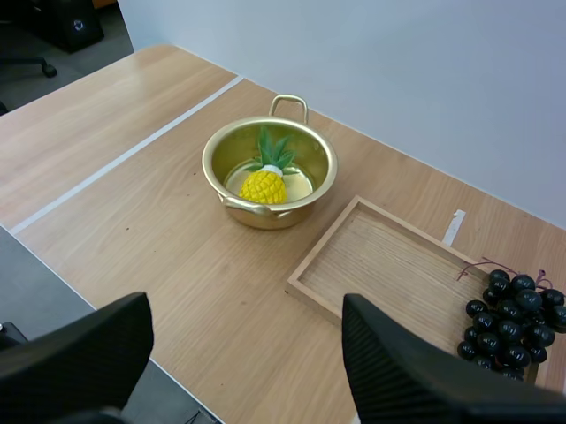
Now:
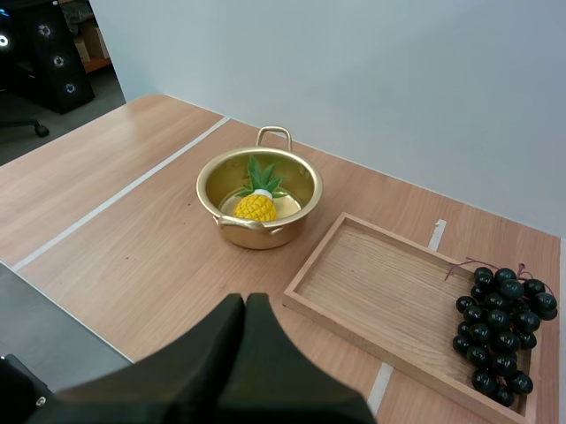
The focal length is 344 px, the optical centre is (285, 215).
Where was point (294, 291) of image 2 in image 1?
[298, 279]
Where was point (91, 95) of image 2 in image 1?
[100, 34]
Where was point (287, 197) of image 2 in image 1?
[299, 174]
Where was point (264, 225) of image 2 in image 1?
[271, 209]
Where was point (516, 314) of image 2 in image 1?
[529, 327]
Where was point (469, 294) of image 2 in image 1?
[481, 297]
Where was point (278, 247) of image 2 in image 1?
[284, 228]
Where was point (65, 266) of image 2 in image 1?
[64, 233]
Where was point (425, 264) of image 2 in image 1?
[438, 259]
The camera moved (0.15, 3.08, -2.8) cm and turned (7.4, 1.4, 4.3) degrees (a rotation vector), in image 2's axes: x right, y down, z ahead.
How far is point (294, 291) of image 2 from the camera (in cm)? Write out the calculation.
Match in image 1: (298, 279)
Lens distortion: small
With the camera's turn undone = (298, 279) rotated by (-7.4, -1.4, -4.3) degrees = (296, 325)
Disparity in y = 325 − 291 = 34 px
Pixels from centre = 325 − 215 = 110 px
Depth = (focal length × move down − pixels from centre × move ahead) / disparity = (344 × 3.08 − 110 × (-2.8)) / 34 = (1059.52 − (-308)) / 34 = 1367.52 / 34 = 40.2 cm
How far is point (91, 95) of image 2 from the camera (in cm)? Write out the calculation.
Match in image 1: (100, 34)
Lens distortion: small
With the camera's turn undone = (100, 34) rotated by (-7.4, -1.4, -4.3) degrees = (88, 99)
Disparity in y = 99 − 95 = 4 px, too small to triangulate
Depth by eye ≈ 214.7 cm
